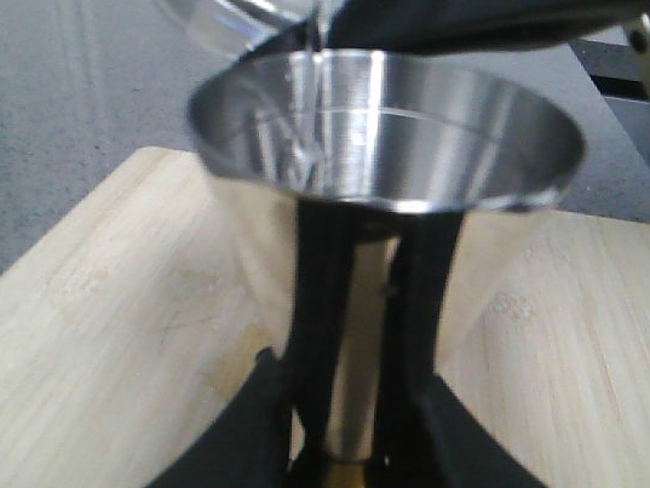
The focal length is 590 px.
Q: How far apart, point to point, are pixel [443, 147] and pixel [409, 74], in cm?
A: Approximately 1 cm
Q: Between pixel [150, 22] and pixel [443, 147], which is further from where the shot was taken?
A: Pixel [150, 22]
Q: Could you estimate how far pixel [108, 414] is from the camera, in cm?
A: Approximately 18 cm
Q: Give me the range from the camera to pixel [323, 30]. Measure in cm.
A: Approximately 9 cm
